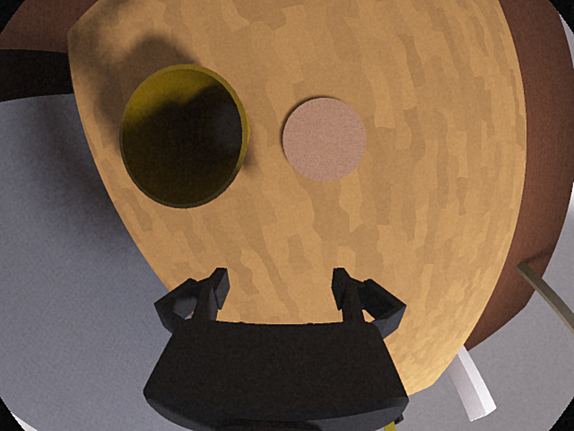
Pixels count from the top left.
Q1. Say the depth of the cup. Measure in inches. Digits only.
A1. 7.0

Q2. If I want the jaws centered on the cup vertically in the wrist view, how far up or down do I go? Measure in inches. Digits only. Positive means up.
A2. 4.7

Q3. how far ahead of the gripper tips is the spot at (357,238) along its axis
Measure in inches. Digits only.
A3. 4.1

Q4. Are the jaws nearer the spot at (256,123) or the spot at (389,90)?
A4. spot at (256,123)

Q5. Sideways adjustment for the cup? Measure in inches. Digits only. Use signs: + is right.
A5. -3.7

Q6. Could you estimate how far the coaster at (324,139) is from the camera? Measure in inches. Digits only.
A6. 8.3

